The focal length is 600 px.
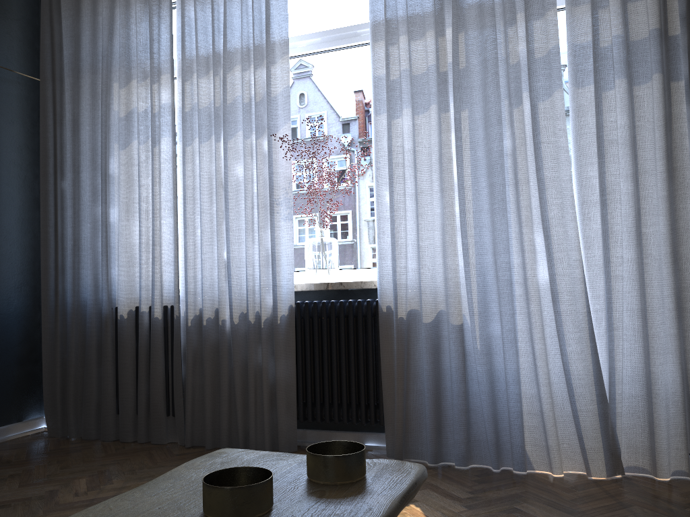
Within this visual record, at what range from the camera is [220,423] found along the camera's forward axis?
3.03 m

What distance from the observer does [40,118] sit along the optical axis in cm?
353

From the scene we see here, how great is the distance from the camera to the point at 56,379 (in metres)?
3.43

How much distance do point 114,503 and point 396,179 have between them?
7.47 ft

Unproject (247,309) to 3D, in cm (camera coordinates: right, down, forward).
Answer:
(-49, 21, 300)

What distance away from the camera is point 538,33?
2.57 m

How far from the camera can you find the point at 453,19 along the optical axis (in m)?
2.70

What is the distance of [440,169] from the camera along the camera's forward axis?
273cm

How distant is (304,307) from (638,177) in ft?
5.30

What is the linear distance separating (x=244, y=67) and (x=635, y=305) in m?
2.16

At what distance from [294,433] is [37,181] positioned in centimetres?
230

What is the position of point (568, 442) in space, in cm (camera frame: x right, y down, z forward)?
(93, 73, 250)

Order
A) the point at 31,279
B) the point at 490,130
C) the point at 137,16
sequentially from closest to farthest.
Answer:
the point at 490,130
the point at 137,16
the point at 31,279

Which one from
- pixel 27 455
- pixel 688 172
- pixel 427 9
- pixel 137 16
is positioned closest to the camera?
pixel 688 172

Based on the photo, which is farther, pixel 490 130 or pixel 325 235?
pixel 325 235

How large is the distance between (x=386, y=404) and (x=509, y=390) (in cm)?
58

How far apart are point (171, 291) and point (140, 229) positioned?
38 cm

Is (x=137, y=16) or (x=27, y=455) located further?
(x=137, y=16)

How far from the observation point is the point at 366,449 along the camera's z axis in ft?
9.72

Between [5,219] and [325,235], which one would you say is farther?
[5,219]

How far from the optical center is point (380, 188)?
282 centimetres

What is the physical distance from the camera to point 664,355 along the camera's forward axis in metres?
2.38

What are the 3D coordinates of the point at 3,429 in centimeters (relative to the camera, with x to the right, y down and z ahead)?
(-195, 92, 340)
